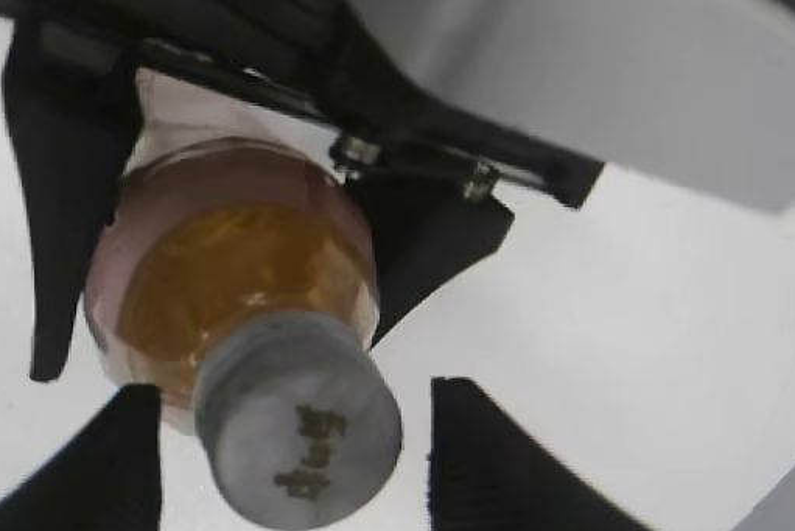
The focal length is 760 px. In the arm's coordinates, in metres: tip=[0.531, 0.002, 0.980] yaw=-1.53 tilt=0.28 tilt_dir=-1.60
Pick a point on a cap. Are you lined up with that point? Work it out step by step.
Cap: pixel (297, 438)
Spot straight below the gripper: (301, 442)
Error right in the image ≈ -0.004 m
Error up in the image ≈ 0.009 m
Image right, in the arm's axes = (cos(yaw), sin(yaw)) = (cos(-1.53), sin(-1.53)) = (0.041, -0.999)
Image up, in the arm's axes = (-sin(yaw), cos(yaw)) = (0.999, 0.041)
Move = error right · image right + error up · image up = -0.004 · (0.041, -0.999) + 0.009 · (0.999, 0.041) = (0.009, 0.004) m
New position = tip + move = (0.531, 0.002) + (0.009, 0.004) = (0.540, 0.006) m
Distance to move = √(0.009² + 0.004²) = 0.010 m
Lined up (within 0.02 m)? 0.010 < 0.02, so yes
